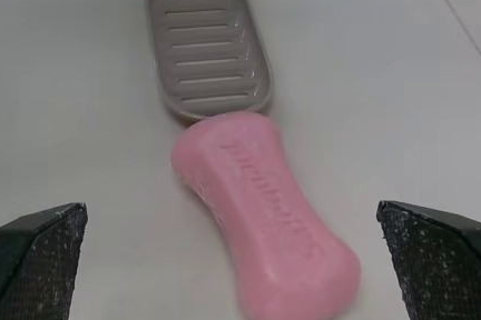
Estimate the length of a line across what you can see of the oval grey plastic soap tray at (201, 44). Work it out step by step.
True size ≈ 5.2 cm
Edge pixels: (154, 52), (257, 35)
Apparent size = √((257 - 154)² + (52 - 35)²) = 104 px
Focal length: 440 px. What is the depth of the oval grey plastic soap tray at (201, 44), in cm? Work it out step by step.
Distance from the camera = focal length · true size / apparent size = 440 · 5.2 / 104 = 22.0 cm
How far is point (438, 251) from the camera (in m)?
0.079
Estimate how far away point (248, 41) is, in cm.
21.4
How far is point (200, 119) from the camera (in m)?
0.189
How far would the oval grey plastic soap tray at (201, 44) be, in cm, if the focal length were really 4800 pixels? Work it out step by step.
Distance from the camera = focal length · true size / apparent size = 4800 · 5.2 / 104 = 240.0 cm
